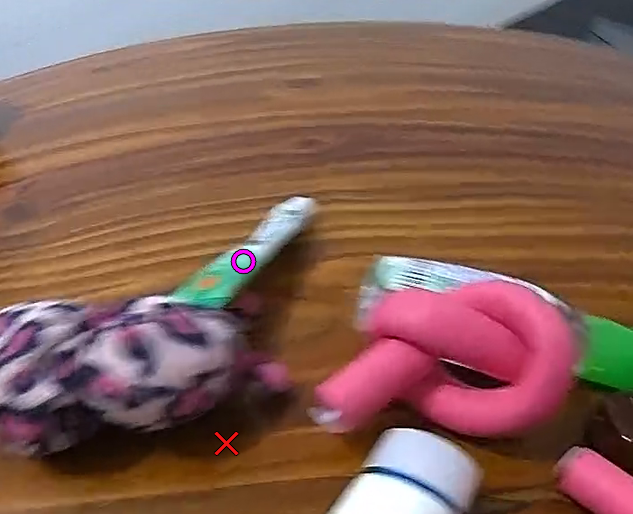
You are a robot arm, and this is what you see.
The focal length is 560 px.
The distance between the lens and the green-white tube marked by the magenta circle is 7.8 inches.
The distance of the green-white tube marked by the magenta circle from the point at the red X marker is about 2.6 inches.
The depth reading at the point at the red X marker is 6.4 inches.
